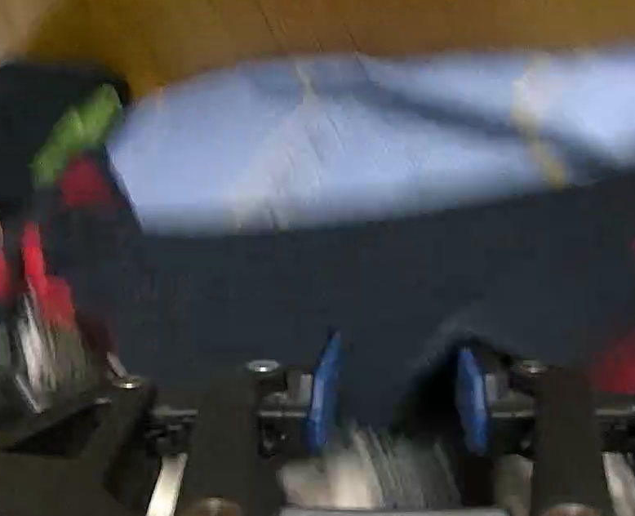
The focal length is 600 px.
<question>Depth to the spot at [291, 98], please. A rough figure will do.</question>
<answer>About 32 centimeters.</answer>
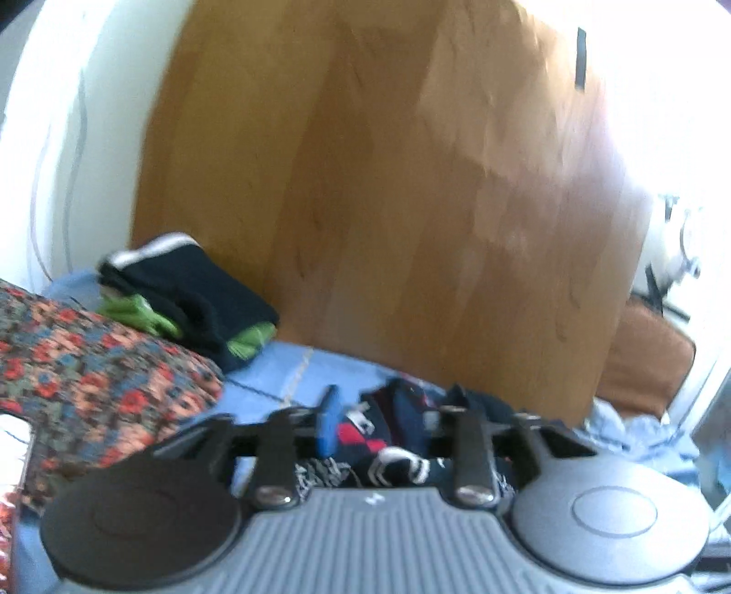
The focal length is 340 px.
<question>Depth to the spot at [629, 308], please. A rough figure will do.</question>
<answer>About 54 centimeters.</answer>
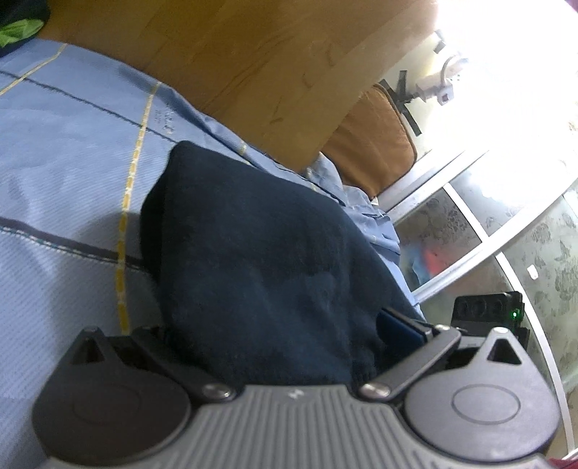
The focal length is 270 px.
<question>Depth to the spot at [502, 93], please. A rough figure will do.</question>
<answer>About 49 centimeters.</answer>
